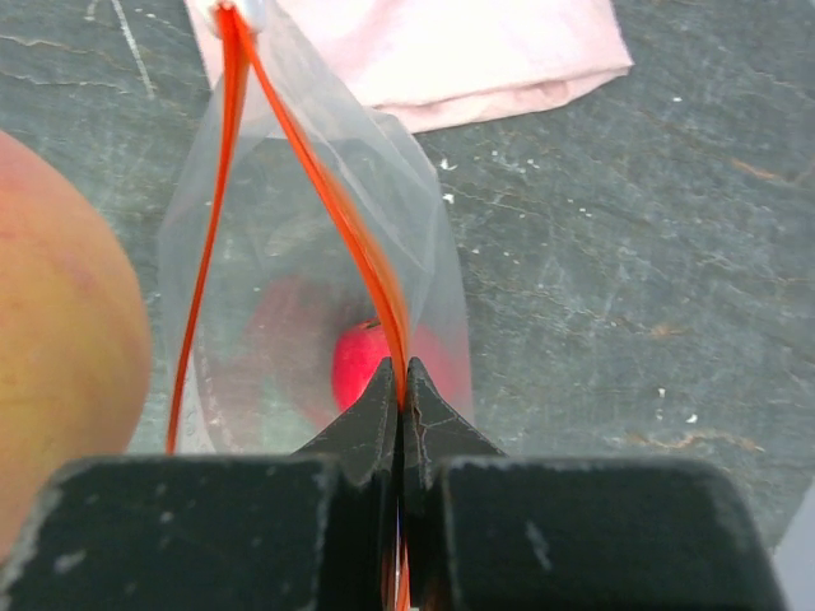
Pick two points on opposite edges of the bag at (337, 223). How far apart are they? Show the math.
Actual size: about 19.8 cm
Edge pixels: (160, 234), (446, 217)
Size in the image = sqrt((446 - 160)^2 + (234 - 217)^2) = 287 px
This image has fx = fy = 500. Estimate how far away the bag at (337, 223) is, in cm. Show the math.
Distance from the camera = focal length * actual size / size in the image = 500 * 19.8 / 287 = 34.5 cm
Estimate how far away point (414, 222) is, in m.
0.367
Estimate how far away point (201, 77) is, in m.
0.320
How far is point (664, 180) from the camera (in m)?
0.426
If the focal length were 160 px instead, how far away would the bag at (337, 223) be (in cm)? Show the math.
Distance from the camera = focal length * actual size / size in the image = 160 * 19.8 / 287 = 11.0 cm
